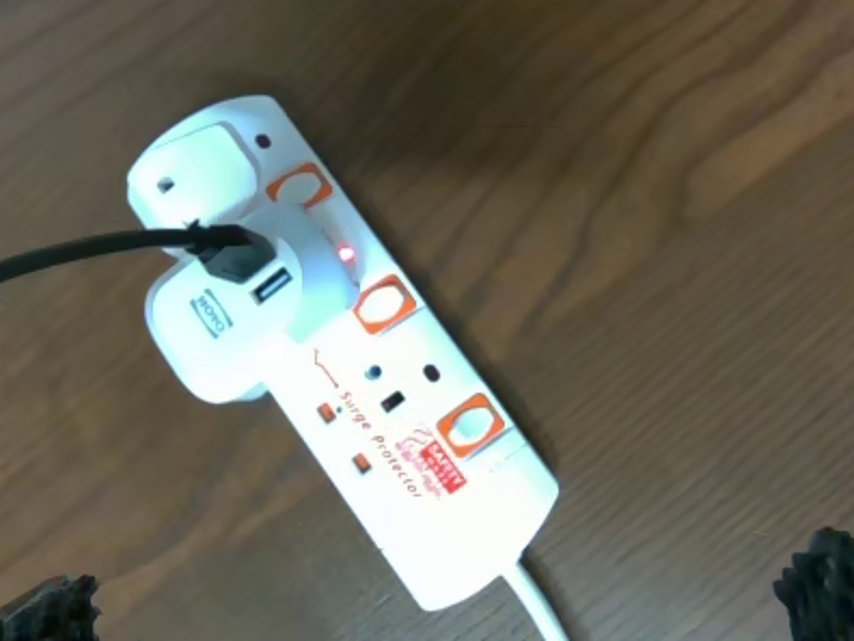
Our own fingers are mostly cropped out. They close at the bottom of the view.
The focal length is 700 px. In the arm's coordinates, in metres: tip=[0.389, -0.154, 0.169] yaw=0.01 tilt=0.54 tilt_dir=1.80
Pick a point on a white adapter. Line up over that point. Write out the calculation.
White adapter: pixel (221, 303)
Where the gripper would land: (477, 506)
Error right in the picture ≈ -0.081 m
Error up in the picture ≈ 0.068 m
Picture right, in the arm's axes = (cos(yaw), sin(yaw)) = (cos(0.01), sin(0.01)) = (1.000, 0.010)
Picture up, in the arm's axes = (-sin(yaw), cos(yaw)) = (-0.010, 1.000)
Move = error right × picture right + error up × picture up = -0.081 × (1.000, 0.010) + 0.068 × (-0.010, 1.000) = (-0.082, 0.067) m
Target = tip + move = (0.389, -0.154) + (-0.082, 0.067) = (0.307, -0.087) m
Length of the move = √((-0.082)² + 0.067²) = 0.106 m
Lined up already (within 0.02 m)? 0.106 ≥ 0.02, so no
